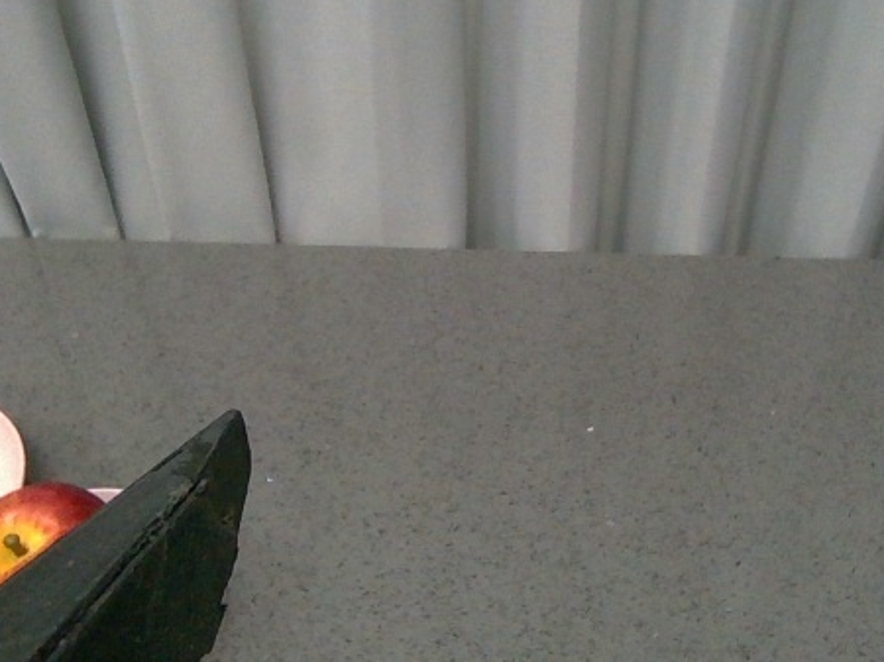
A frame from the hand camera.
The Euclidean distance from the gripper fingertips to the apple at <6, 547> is 30 centimetres.
